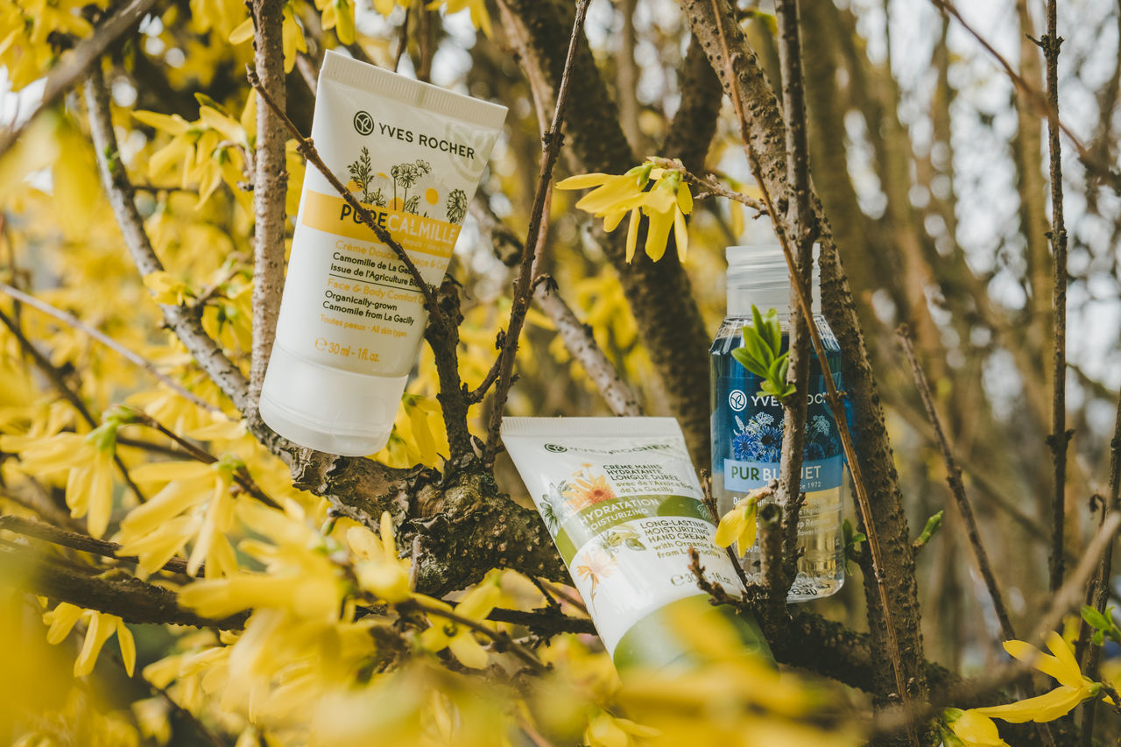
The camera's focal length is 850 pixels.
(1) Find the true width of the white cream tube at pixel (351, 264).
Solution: 4.2 centimetres
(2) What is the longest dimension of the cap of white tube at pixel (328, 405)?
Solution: 3.7 centimetres
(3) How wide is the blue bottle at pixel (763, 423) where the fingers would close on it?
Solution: 3.1 centimetres
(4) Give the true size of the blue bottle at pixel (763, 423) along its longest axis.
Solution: 9.4 centimetres
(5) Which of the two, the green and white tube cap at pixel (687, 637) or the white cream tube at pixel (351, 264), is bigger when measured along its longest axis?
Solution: the white cream tube
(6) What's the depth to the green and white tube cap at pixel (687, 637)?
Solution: 17.8 centimetres
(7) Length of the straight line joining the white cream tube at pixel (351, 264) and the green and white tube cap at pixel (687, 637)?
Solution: 12.6 centimetres
